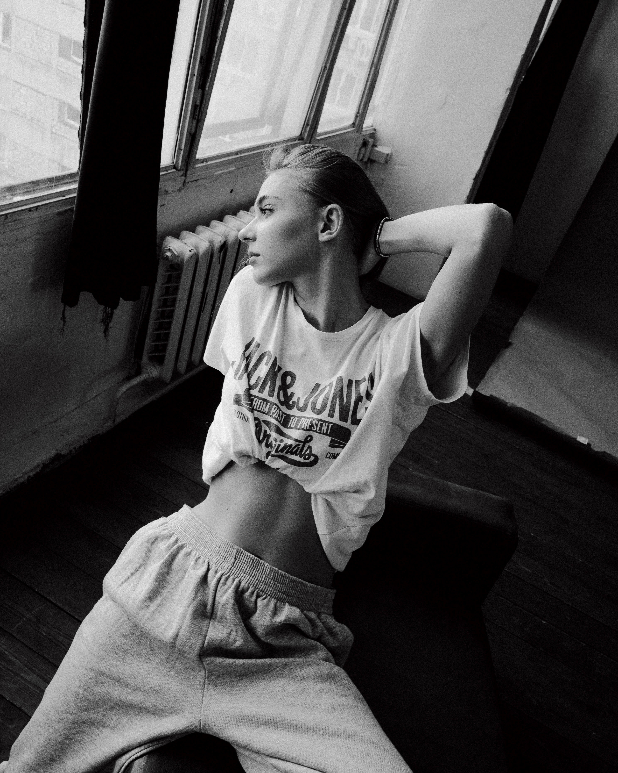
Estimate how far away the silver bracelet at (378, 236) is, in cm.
106.0
